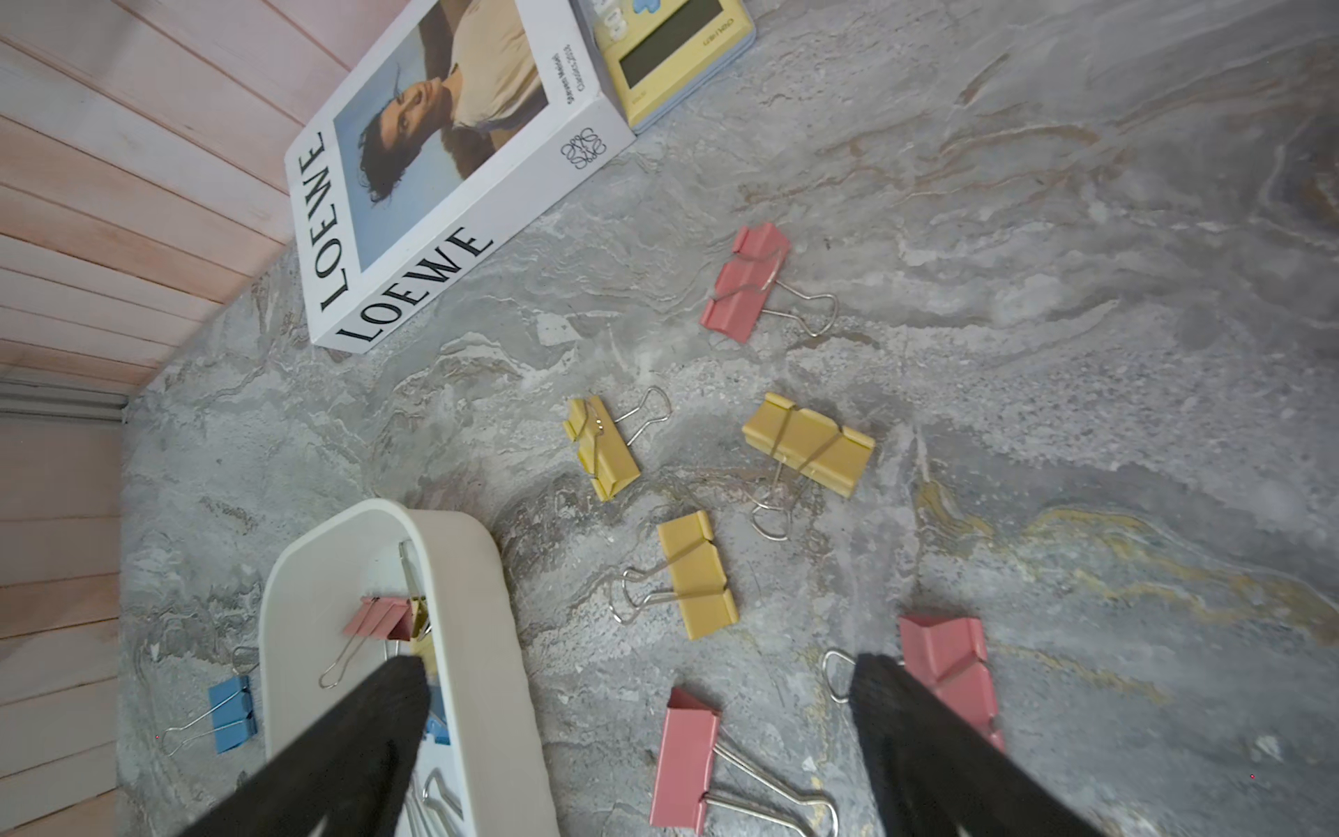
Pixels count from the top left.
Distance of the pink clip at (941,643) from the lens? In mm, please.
about 175 millimetres
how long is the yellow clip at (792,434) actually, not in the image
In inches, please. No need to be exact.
about 2 inches
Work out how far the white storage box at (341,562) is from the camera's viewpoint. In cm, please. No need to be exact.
about 32 centimetres
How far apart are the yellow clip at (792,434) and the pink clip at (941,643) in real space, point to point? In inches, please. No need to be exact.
about 4 inches
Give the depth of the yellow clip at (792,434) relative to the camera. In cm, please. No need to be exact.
about 21 centimetres
